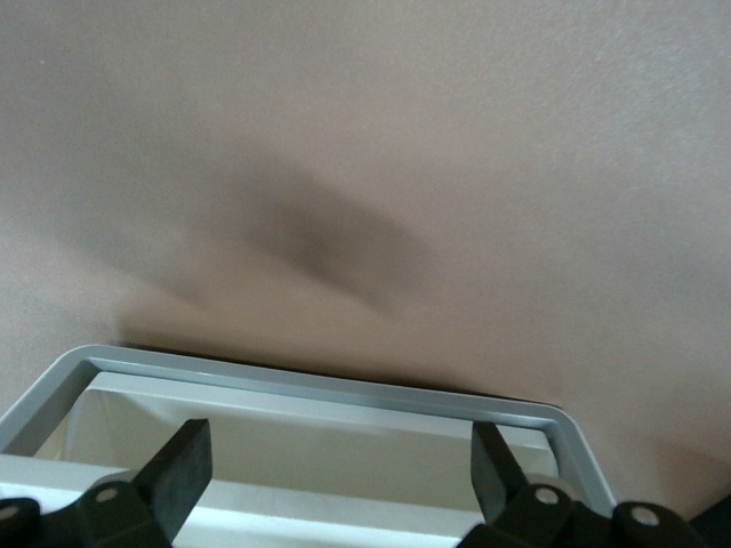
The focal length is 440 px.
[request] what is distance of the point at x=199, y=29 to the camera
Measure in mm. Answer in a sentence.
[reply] The range from the camera to the point at x=199, y=29 is 168mm.
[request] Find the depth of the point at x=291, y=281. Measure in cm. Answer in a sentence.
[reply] The point at x=291, y=281 is at a depth of 22.5cm.
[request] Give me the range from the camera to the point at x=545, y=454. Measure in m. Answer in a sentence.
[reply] The estimated depth of the point at x=545, y=454 from the camera is 0.237m.
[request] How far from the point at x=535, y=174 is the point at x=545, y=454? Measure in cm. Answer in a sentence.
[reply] The point at x=545, y=454 and the point at x=535, y=174 are 15.0cm apart.
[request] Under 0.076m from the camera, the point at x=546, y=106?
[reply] No.
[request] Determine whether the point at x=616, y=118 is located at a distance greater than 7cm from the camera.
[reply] Yes.
